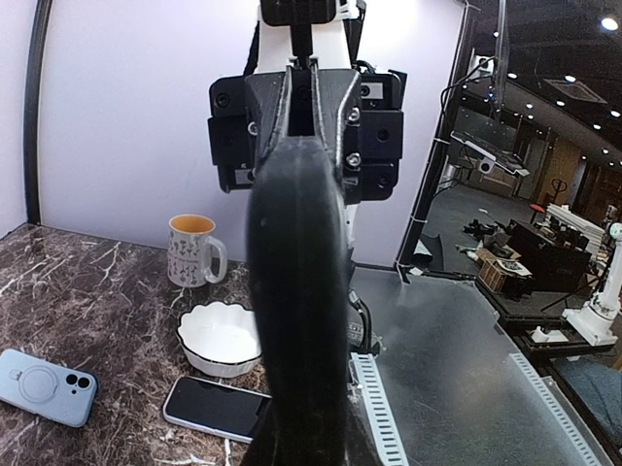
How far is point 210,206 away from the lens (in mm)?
761

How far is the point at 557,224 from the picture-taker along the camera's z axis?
3247mm

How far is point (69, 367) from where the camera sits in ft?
1.17

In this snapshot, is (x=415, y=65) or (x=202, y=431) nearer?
(x=202, y=431)

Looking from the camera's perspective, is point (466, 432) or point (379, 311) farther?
point (379, 311)

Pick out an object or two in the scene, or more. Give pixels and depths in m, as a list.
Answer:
- slab (218, 408): 0.366 m
- mug (192, 249): 0.569 m

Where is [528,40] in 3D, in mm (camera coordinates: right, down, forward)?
(3097, -2671, 3313)

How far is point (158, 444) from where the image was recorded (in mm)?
307

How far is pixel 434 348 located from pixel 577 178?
6.42 m

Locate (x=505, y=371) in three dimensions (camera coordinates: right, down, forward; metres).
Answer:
(0.399, 0.270, 0.535)

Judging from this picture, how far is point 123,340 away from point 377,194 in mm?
449

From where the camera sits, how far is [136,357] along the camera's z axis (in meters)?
0.42

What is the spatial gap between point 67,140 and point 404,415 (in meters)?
0.92

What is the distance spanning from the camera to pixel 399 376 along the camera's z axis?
0.50 meters

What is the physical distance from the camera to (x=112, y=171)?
2.331 ft

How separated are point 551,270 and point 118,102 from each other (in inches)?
148.90

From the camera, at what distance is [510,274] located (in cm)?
262.6

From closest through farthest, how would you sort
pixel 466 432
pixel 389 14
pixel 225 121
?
pixel 225 121
pixel 466 432
pixel 389 14
